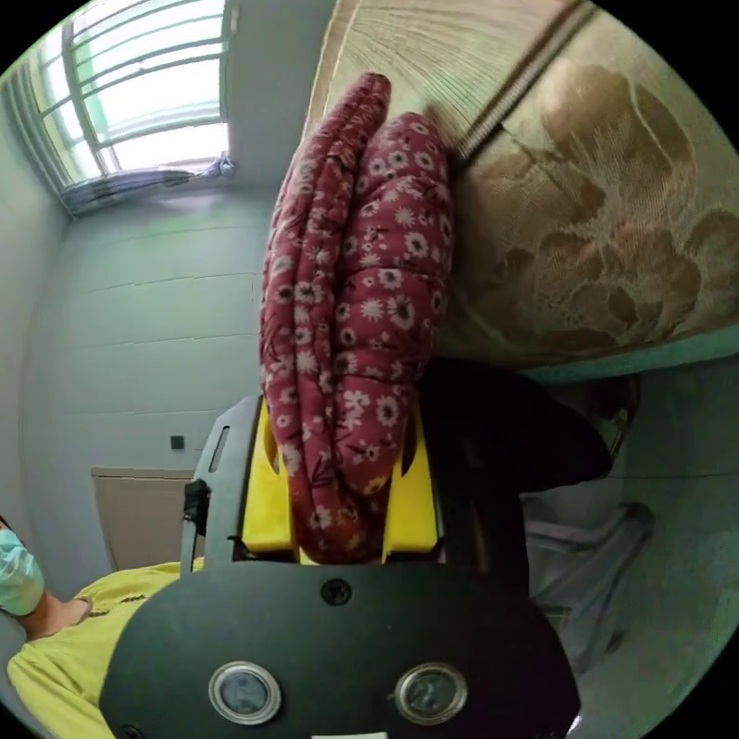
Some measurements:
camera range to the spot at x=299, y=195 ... 0.074 meters
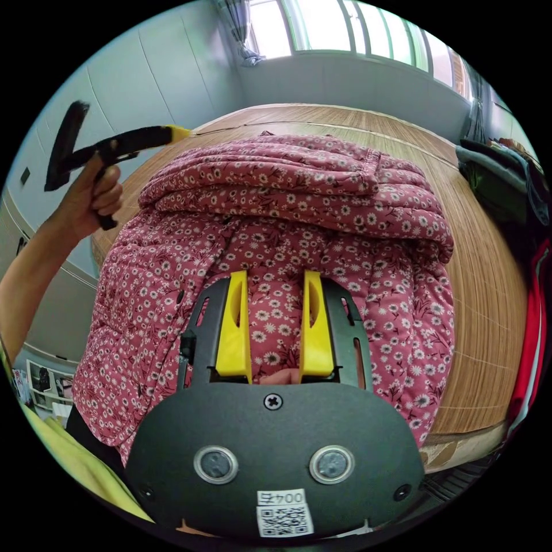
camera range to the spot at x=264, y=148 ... 0.169 meters
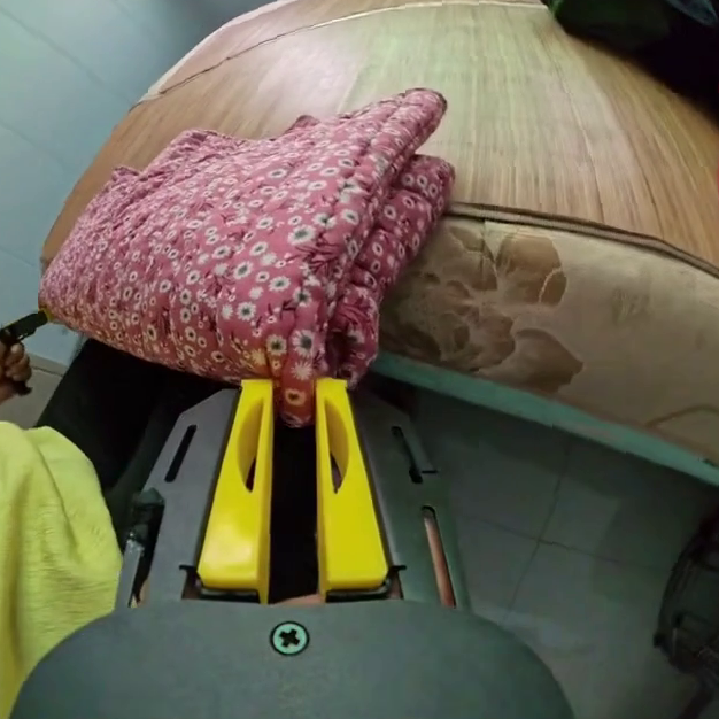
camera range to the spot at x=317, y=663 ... 0.036 meters
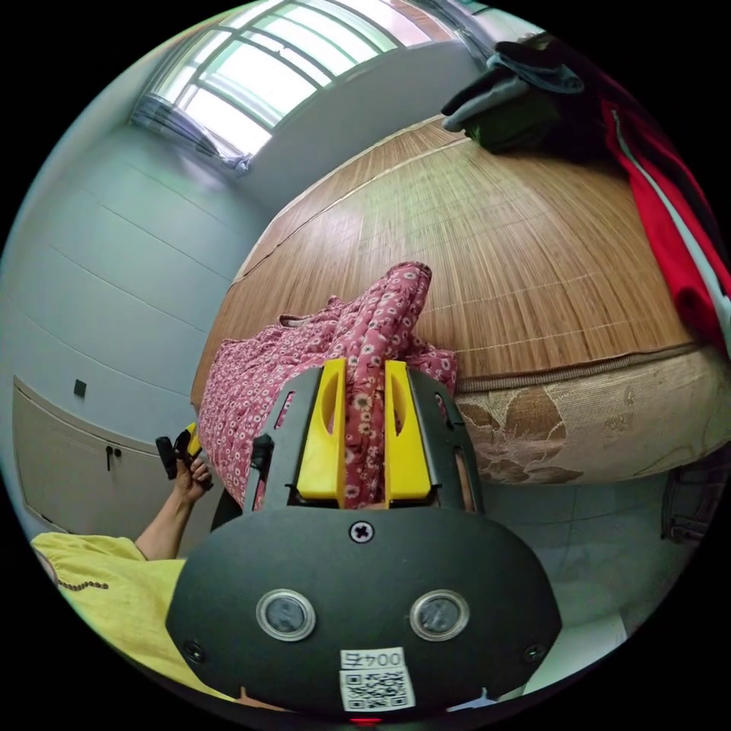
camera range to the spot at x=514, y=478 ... 0.189 meters
